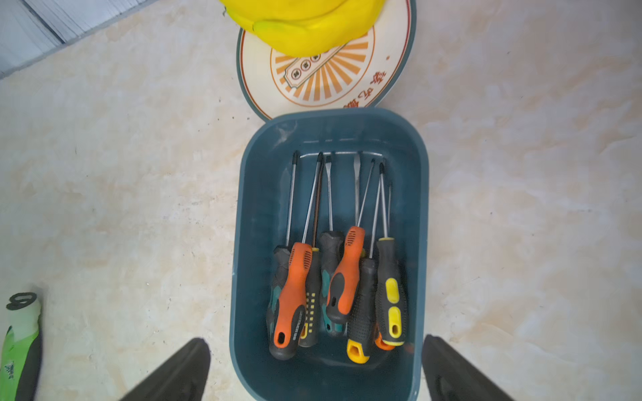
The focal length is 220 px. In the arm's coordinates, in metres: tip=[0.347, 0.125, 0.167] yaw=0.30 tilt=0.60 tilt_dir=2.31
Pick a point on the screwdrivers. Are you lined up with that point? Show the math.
Screwdrivers: at (347, 274)
Where the gripper would land if lowered vertically: (353, 279)
Gap right in the image ≈ -0.006 m
Gap up in the image ≈ 0.004 m
Image right, in the arm's axes = (cos(yaw), sin(yaw)) = (cos(0.30), sin(0.30)) = (0.955, 0.296)
Image up, in the arm's axes = (-sin(yaw), cos(yaw)) = (-0.296, 0.955)
Move = gap right · image right + gap up · image up = -0.006 · (0.955, 0.296) + 0.004 · (-0.296, 0.955) = (-0.007, 0.002) m
Goal = tip + move = (0.347, 0.125) + (-0.007, 0.002) = (0.340, 0.127) m
Length of the move = √((-0.007)² + 0.002²) = 0.007 m
Lined up (within 0.02 m)? 0.007 < 0.02, so yes
